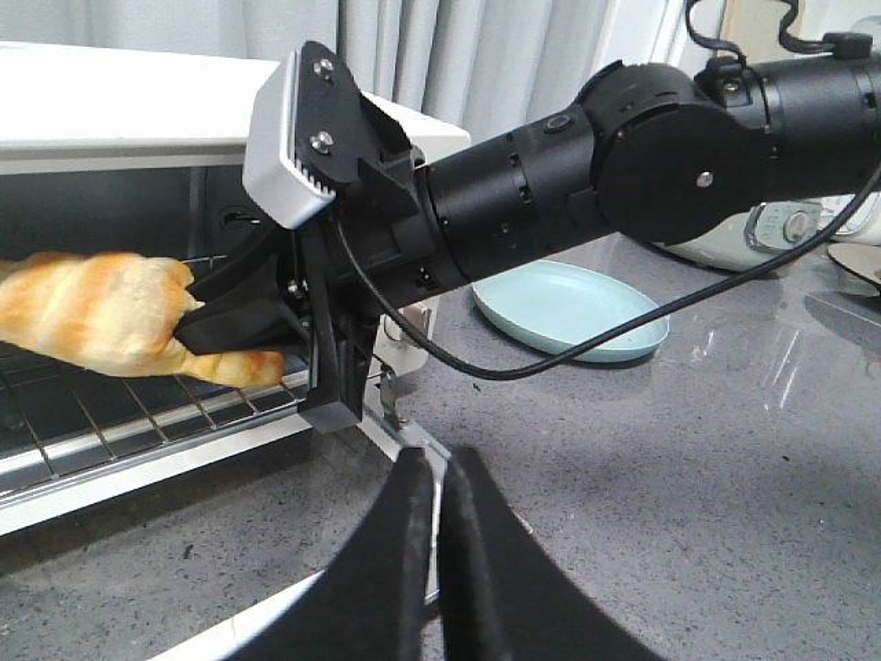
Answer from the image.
the bread horizontal side vs hand: Left
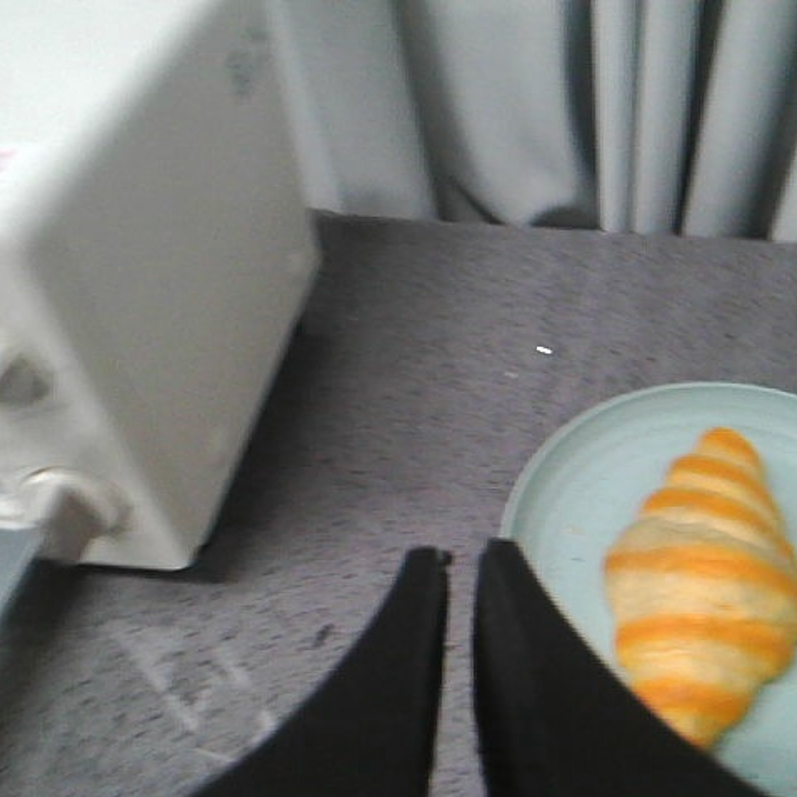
the bread horizontal side vs hand: Right
